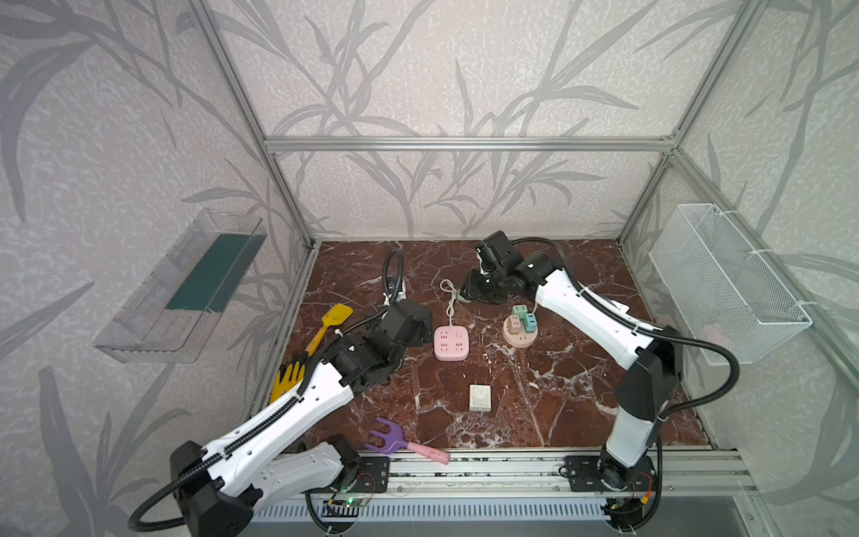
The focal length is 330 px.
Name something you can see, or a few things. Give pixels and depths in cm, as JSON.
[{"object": "white USB charger plug", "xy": [479, 397], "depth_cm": 84.4}, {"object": "purple pink garden fork", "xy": [394, 443], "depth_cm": 78.0}, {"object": "aluminium base rail", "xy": [683, 476], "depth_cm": 76.7}, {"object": "yellow toy shovel", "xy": [333, 316], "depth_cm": 101.5}, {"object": "aluminium frame", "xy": [273, 145], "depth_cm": 95.7}]
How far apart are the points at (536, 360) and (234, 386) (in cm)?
81.9
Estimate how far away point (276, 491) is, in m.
0.50
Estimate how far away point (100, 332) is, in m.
0.54
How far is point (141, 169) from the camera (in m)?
0.61
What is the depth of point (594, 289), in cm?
109.8
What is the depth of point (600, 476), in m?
0.74
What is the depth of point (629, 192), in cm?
113.4
